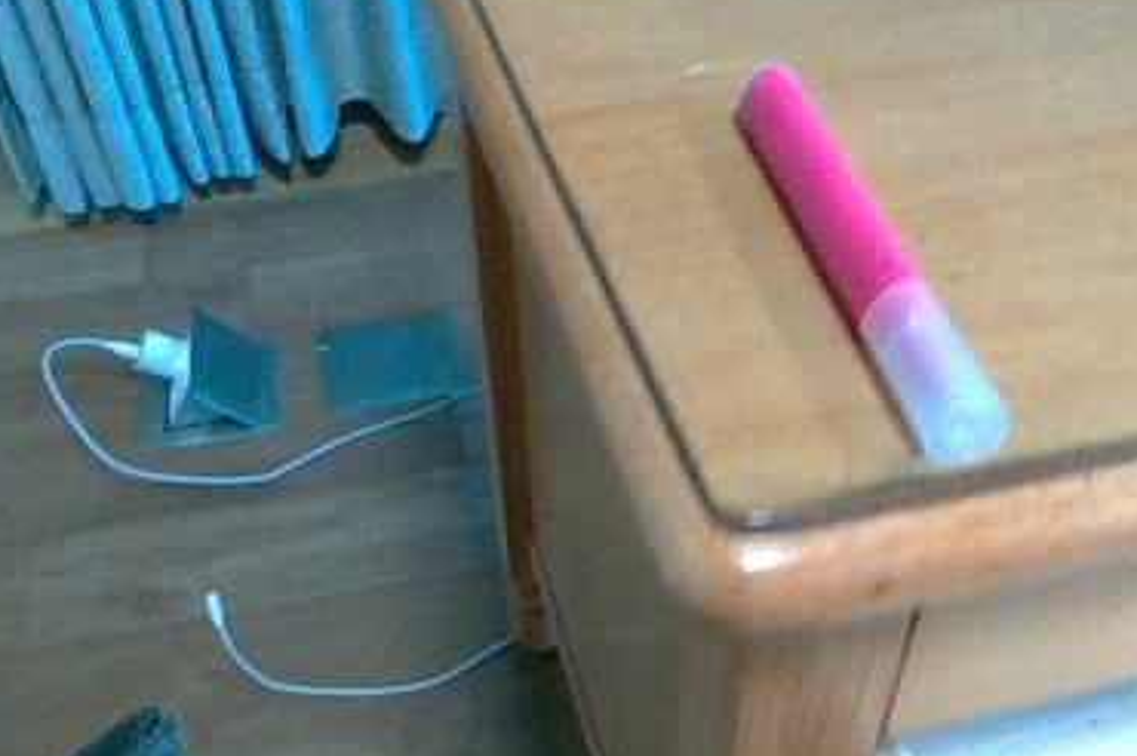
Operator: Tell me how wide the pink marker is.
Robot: 1.6 cm
